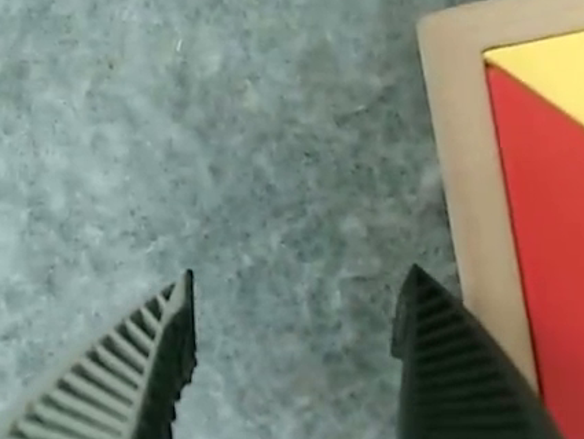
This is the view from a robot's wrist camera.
Q: Of pixel <485, 380> and pixel <575, 86>, is the latter farther from the camera? Return JSON.
A: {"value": true}
Q: Any idea how far pixel <66, 293> is from pixel <456, 259>? I need it in cm. Return JSON.
A: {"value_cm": 8.7}
Q: the camera and pixel <110, 14> more than 6 centimeters apart? Return JSON.
A: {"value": true}
Q: Can you tell how far pixel <66, 293> is from the camera? I need it in cm. Return JSON.
A: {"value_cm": 13.8}
Q: Say the depth of pixel <297, 24>. I need it in cm. Return JSON.
A: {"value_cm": 13.5}
